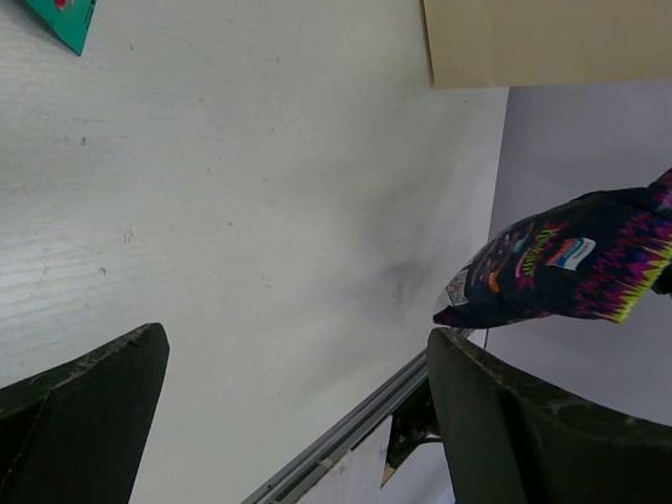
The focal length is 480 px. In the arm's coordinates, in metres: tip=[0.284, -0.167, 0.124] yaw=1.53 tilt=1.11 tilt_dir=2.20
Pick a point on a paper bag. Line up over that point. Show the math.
Paper bag: pixel (562, 35)
Going straight down, the gripper lands at: (90, 282)
Gap right in the picture ≈ 0.349 m
Gap up in the picture ≈ 0.140 m
Picture right, in the arm's axes = (cos(yaw), sin(yaw)) = (cos(1.53), sin(1.53)) = (0.041, 0.999)
Picture up, in the arm's axes = (-sin(yaw), cos(yaw)) = (-0.999, 0.041)
Move = gap right · picture right + gap up · picture up = 0.349 · (0.041, 0.999) + 0.140 · (-0.999, 0.041) = (-0.126, 0.354) m
New position = tip + move = (0.284, -0.167) + (-0.126, 0.354) = (0.158, 0.187) m
Distance to move = √((-0.126)² + 0.354²) = 0.376 m
Lined up before moving (within 0.02 m)? 0.376 ≥ 0.02, so no
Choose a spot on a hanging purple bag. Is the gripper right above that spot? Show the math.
Hanging purple bag: pixel (575, 261)
Going straight down, the gripper lands at: (90, 282)
Gap right in the picture ≈ 0.261 m
Gap up in the picture ≈ -0.022 m, ignoring height (the point only appears above the landing spot because of the viewpoint)
Picture right, in the arm's axes = (cos(yaw), sin(yaw)) = (cos(1.53), sin(1.53)) = (0.041, 0.999)
Picture up, in the arm's axes = (-sin(yaw), cos(yaw)) = (-0.999, 0.041)
Move = gap right · picture right + gap up · picture up = 0.261 · (0.041, 0.999) + (-0.022) · (-0.999, 0.041) = (0.033, 0.260) m
New position = tip + move = (0.284, -0.167) + (0.033, 0.260) = (0.317, 0.093) m
Distance to move = √(0.033² + 0.260²) = 0.262 m
Lined up (within 0.02 m)? 0.262 ≥ 0.02, so no
